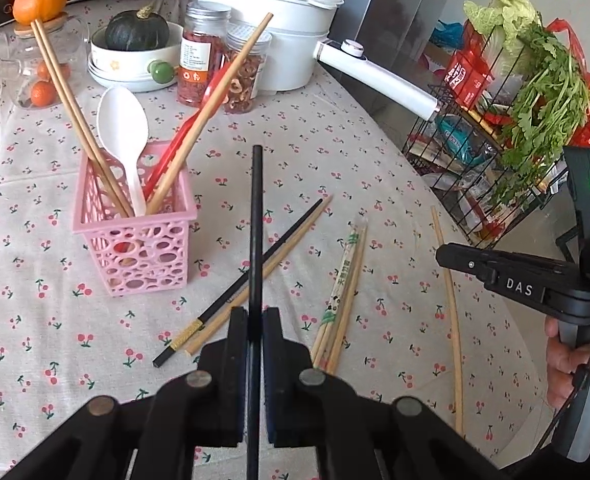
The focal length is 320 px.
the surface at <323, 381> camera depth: 76 millimeters.
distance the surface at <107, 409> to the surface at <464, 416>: 318 millimeters.
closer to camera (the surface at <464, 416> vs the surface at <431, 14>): The surface at <464, 416>.
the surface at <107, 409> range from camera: 57 millimeters.
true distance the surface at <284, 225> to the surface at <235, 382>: 254 millimeters.
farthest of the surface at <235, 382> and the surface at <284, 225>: The surface at <284, 225>.
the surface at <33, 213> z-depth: 230 millimeters.
